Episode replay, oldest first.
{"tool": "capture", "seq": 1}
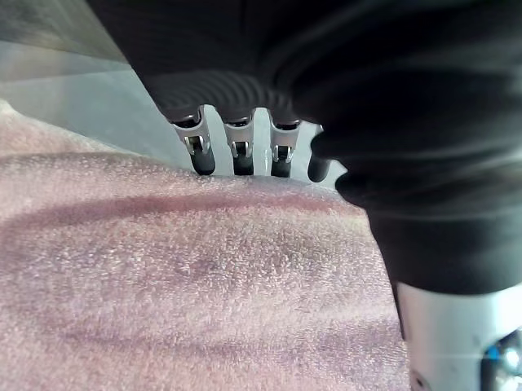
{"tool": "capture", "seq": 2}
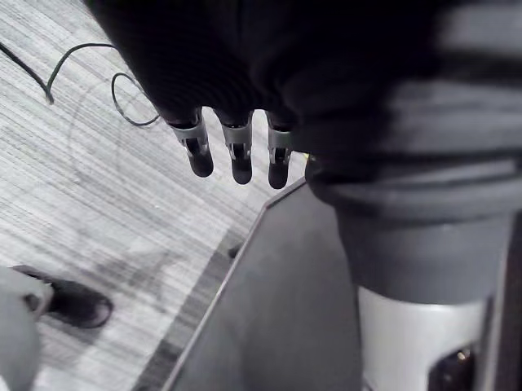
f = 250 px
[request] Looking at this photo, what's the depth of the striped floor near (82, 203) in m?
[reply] about 0.512 meters
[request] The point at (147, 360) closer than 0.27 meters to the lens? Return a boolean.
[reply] false
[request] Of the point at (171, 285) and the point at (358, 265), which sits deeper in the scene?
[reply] the point at (171, 285)
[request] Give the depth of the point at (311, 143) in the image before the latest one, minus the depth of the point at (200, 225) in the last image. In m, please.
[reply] -0.521 meters
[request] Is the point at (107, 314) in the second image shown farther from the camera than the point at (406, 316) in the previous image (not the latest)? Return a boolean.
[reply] true
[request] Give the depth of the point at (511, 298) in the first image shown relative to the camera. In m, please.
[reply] about 0.062 meters
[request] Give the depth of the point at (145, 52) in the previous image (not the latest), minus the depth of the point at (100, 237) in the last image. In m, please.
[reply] -0.441 meters
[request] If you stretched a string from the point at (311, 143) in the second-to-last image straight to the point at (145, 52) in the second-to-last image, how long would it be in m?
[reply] about 0.058 meters
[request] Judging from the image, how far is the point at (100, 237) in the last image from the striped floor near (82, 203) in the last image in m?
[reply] about 0.078 meters
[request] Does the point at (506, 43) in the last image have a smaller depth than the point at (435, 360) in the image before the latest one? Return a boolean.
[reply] true
